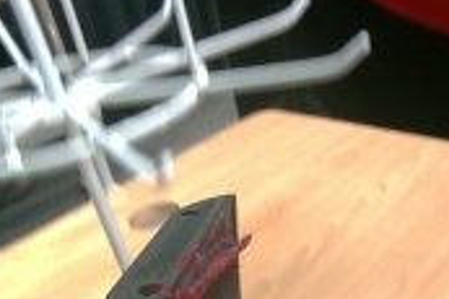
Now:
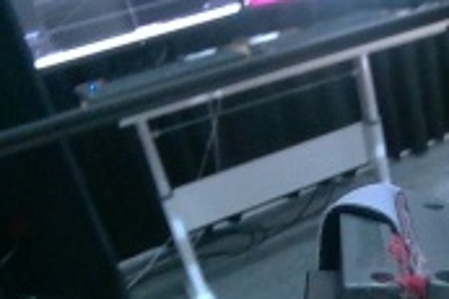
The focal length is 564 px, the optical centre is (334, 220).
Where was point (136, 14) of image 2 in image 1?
out of view
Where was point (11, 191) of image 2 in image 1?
out of view
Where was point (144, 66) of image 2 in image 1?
out of view
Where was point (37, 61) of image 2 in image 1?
out of view
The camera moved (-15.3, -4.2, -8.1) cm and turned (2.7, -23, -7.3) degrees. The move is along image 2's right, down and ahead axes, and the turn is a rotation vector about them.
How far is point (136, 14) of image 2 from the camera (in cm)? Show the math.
In image 1: out of view, so can't triangulate
Depth by eye ≈ 150.8 cm
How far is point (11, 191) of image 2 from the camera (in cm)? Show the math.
In image 1: out of view, so can't triangulate
Depth by eye ≈ 166.1 cm
